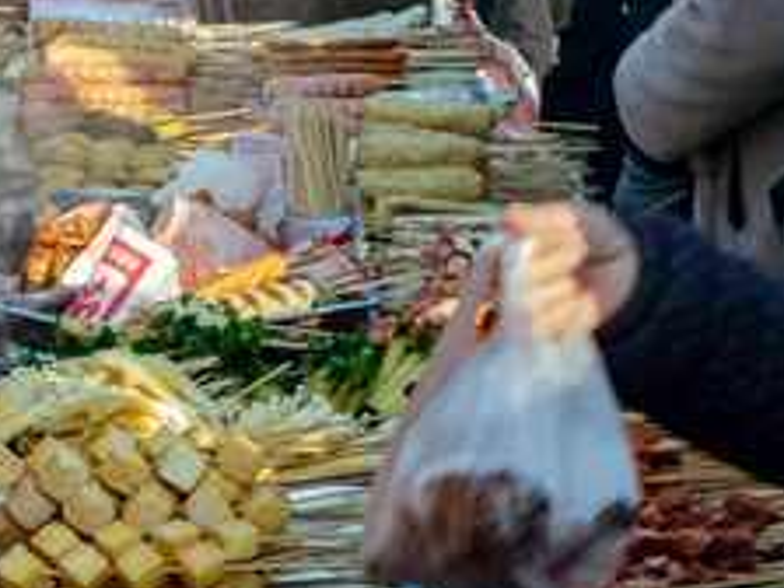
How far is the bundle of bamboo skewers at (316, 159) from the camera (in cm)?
492.2
